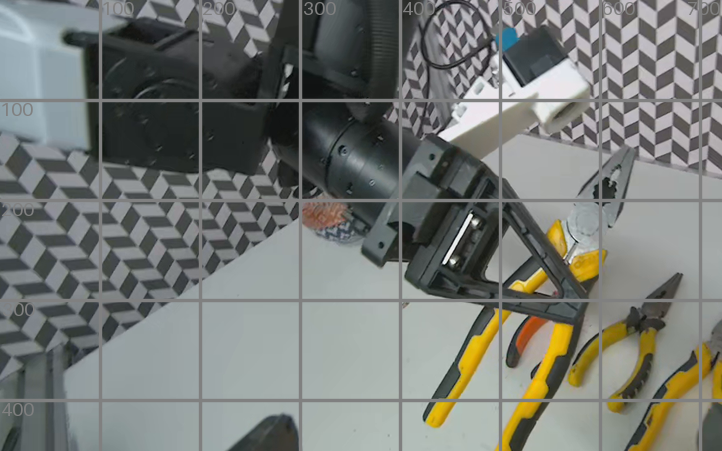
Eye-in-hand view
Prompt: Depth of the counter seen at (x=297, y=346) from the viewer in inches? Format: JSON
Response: {"result_in": 19.9}

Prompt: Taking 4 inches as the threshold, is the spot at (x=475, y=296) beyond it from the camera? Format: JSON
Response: {"result": true}

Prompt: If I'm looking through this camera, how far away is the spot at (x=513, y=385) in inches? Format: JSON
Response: {"result_in": 14.1}

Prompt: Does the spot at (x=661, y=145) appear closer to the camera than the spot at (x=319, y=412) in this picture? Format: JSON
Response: {"result": false}

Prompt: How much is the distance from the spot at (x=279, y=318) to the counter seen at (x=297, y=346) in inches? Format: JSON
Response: {"result_in": 2.5}

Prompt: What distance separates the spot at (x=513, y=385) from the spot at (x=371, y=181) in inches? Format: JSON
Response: {"result_in": 9.8}

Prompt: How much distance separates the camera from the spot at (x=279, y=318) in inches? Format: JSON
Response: {"result_in": 22.0}

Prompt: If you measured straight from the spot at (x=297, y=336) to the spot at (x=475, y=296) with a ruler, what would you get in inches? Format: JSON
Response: {"result_in": 13.9}

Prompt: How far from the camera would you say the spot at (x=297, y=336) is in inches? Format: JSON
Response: {"result_in": 20.4}

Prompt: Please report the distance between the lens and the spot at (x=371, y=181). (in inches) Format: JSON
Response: {"result_in": 8.4}

